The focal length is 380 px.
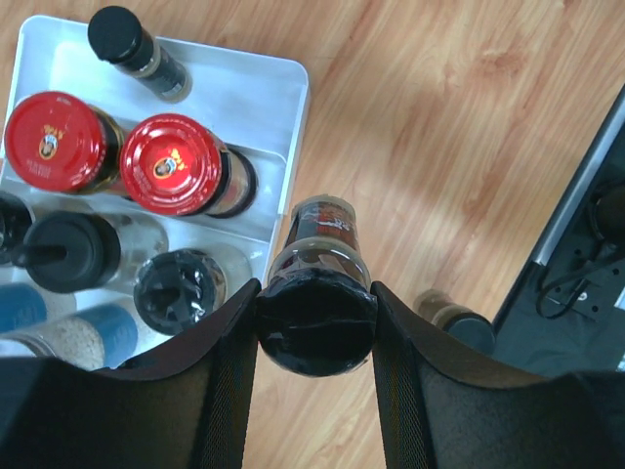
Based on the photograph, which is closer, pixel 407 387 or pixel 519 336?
pixel 407 387

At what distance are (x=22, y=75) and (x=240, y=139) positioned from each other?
0.207 meters

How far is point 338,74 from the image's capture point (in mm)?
375

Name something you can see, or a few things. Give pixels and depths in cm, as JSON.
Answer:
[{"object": "small emblem", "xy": [174, 161], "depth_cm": 24.3}]

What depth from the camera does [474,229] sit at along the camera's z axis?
1.224ft

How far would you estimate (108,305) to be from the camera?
336 mm

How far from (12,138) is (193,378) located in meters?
0.271

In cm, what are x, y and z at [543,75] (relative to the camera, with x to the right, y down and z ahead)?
(21.8, -15.7, 36.5)

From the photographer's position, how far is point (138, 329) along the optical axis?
34.5 cm

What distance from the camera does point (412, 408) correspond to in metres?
0.079

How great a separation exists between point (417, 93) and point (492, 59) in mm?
80

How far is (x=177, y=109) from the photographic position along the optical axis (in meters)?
0.381

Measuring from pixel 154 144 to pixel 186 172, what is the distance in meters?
0.027

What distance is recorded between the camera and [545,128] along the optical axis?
36.7cm

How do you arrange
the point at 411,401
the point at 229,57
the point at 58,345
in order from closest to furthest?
the point at 411,401 → the point at 58,345 → the point at 229,57

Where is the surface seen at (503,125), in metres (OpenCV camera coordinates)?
(0.180, -0.109, 0.369)

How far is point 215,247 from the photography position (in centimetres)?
33.6

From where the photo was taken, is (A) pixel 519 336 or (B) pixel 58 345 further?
(A) pixel 519 336
